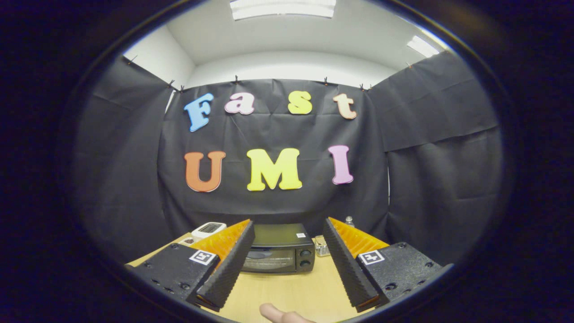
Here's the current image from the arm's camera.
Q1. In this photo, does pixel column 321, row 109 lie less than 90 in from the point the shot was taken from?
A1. Yes.

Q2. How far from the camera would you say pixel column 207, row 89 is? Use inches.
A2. That's 37.9 in.

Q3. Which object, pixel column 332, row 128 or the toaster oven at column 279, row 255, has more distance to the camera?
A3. It would be pixel column 332, row 128.

